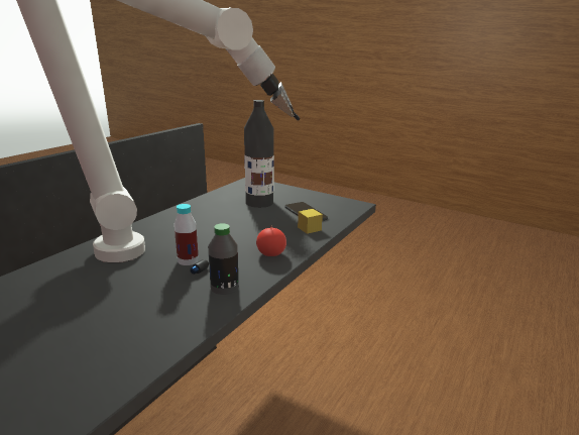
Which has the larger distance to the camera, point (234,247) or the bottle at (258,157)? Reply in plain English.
Probably the bottle at (258,157).
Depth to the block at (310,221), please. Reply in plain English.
I'd estimate 1.21 metres.
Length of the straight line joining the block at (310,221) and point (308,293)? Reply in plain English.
About 1.47 metres, straight-line.
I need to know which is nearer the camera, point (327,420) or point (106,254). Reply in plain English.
Point (106,254) is closest.
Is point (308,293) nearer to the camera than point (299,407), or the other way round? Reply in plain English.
Point (299,407) is closer.
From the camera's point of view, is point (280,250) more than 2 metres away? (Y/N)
N
